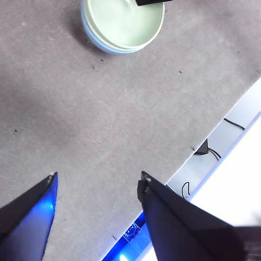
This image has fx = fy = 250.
Query: Along the hand's own axes, what displacement gets it to the stacked bowls near [123, 24]?
Result: 1.8 in right, then 3.7 in up, then 14.8 in forward.
